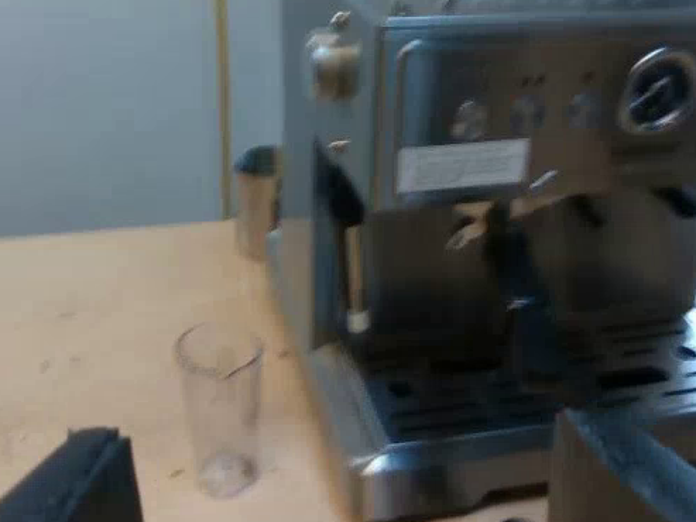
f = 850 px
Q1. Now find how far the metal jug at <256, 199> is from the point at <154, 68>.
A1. 48.3 cm

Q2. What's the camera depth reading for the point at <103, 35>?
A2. 112.7 cm

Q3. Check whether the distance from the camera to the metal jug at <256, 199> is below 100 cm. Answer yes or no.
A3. yes

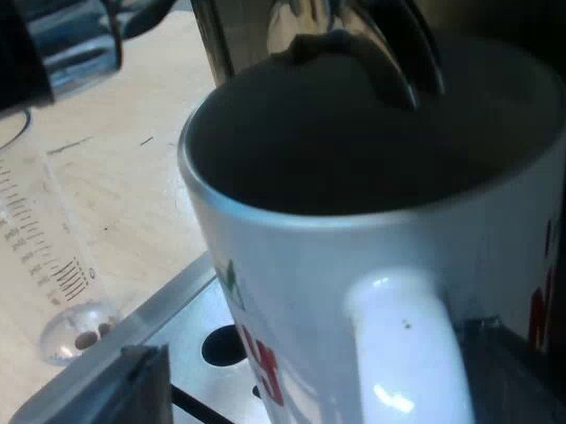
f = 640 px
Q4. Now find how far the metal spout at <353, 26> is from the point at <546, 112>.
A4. 4.2 cm

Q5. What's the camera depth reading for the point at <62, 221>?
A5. 27.9 cm

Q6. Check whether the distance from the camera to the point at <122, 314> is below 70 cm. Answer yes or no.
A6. yes

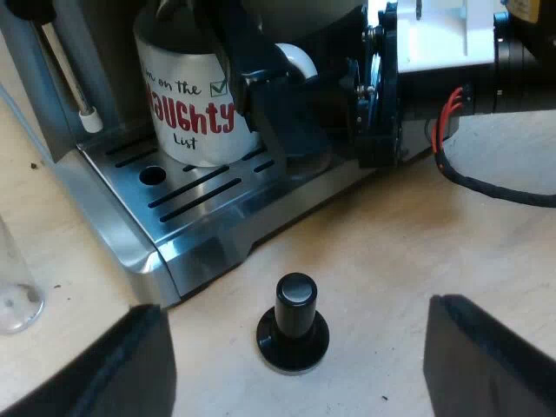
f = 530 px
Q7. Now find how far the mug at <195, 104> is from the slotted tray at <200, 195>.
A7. 6.4 cm

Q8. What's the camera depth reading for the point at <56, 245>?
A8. 40.3 cm

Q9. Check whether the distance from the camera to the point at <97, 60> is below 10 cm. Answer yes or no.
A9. no

